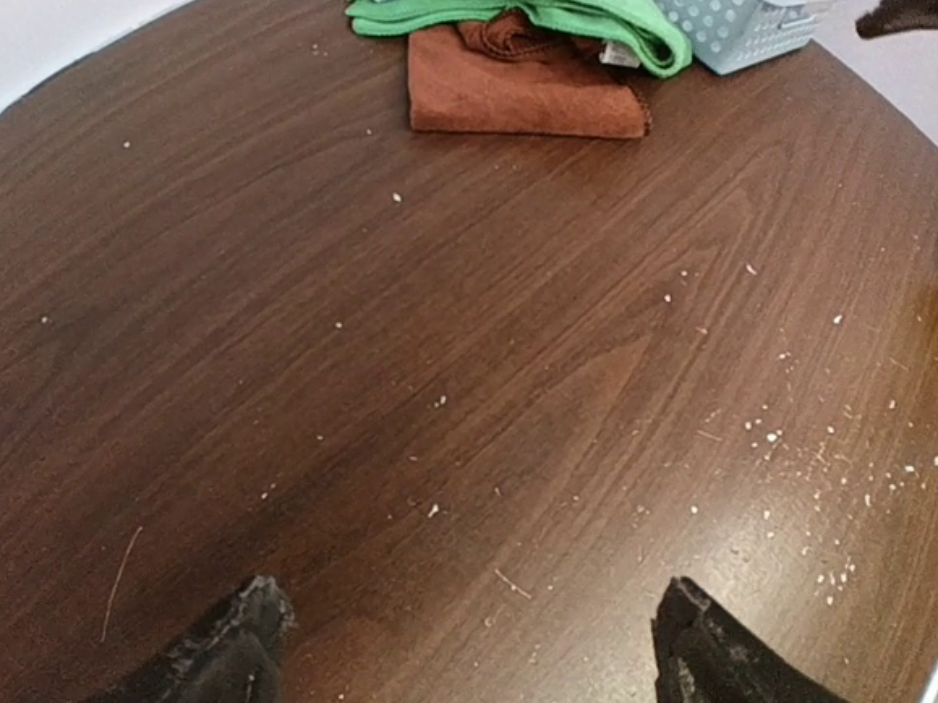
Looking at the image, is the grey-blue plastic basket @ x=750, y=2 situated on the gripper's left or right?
right
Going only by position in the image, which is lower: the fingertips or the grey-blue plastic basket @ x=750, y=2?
the fingertips
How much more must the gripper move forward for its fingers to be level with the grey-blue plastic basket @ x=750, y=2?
around 12.4 inches
